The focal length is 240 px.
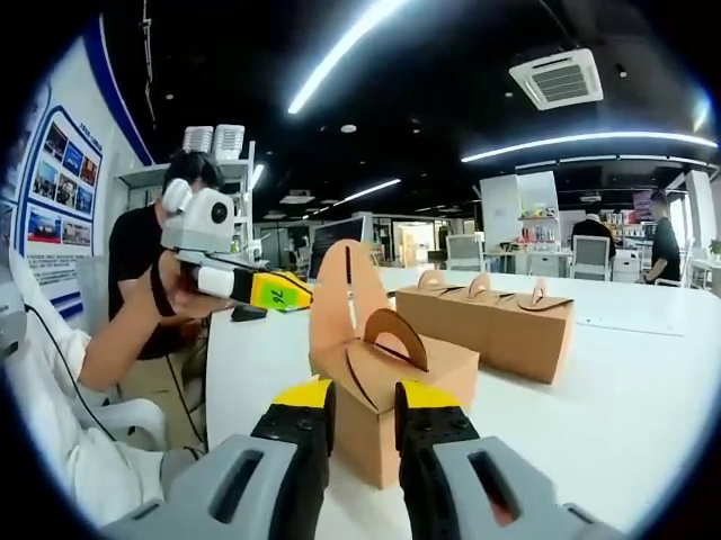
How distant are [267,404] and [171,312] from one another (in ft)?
0.513

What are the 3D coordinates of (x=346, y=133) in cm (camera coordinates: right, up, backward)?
(-27.4, 206.4, -310.4)

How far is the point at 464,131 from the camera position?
2906 millimetres

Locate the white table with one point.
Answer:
[631,416]

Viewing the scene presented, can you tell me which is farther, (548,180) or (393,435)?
(548,180)

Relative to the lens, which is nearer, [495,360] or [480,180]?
[495,360]

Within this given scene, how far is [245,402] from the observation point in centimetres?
21.8

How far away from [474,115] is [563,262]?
2271 millimetres

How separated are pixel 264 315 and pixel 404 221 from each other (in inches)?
198.24

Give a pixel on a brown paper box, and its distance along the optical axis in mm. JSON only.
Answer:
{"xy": [389, 388], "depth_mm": 129}

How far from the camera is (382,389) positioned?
5.06 inches

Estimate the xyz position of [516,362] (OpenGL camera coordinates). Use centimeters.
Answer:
(18.6, -11.2, -23.2)

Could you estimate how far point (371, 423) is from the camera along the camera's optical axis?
0.115 metres

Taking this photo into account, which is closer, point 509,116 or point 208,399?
point 208,399

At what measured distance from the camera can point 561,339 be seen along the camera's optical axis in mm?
184

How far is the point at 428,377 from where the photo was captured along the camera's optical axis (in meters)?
0.135

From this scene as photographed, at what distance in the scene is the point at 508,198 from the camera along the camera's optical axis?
14.274 ft

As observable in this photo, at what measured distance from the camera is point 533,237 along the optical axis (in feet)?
9.926

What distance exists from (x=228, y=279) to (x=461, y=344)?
302 mm
